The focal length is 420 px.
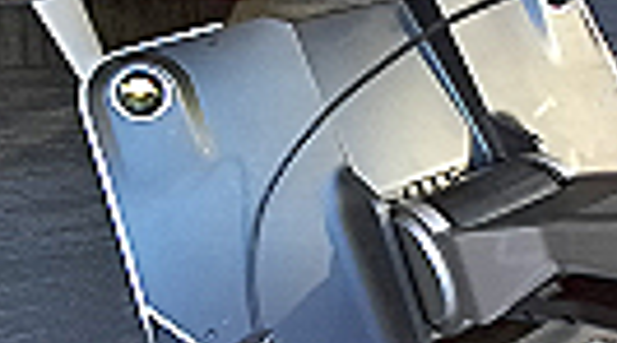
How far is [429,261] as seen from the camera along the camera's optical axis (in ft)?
1.112

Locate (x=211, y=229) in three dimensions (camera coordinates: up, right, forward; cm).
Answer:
(-5.3, -8.9, 38.4)

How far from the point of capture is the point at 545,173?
0.372 metres

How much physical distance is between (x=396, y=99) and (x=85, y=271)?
0.501m

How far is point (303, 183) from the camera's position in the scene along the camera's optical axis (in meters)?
0.413

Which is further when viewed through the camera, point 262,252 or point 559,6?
point 559,6

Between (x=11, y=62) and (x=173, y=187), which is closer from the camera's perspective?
(x=173, y=187)

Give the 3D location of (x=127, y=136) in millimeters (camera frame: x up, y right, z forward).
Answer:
(32, -165, 387)

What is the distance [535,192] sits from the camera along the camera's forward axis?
0.355m

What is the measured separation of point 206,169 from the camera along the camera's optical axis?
39.6 cm

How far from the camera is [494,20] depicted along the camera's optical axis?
0.519 m

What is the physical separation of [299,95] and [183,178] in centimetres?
14.4

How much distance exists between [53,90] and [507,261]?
64.5 centimetres

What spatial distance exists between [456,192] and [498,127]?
15.5cm

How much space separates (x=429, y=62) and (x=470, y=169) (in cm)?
14.6

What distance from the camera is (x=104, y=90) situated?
390 millimetres

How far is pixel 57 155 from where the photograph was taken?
61.9cm

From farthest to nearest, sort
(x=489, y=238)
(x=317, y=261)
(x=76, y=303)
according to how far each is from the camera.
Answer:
(x=76, y=303), (x=317, y=261), (x=489, y=238)

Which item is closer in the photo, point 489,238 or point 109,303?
point 489,238

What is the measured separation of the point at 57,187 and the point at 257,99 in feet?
1.240

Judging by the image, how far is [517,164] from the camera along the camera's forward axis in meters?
0.391

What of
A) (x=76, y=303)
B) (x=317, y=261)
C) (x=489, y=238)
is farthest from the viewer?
(x=76, y=303)

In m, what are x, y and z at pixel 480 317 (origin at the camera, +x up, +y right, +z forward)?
(-0.113, 0.132, 0.313)
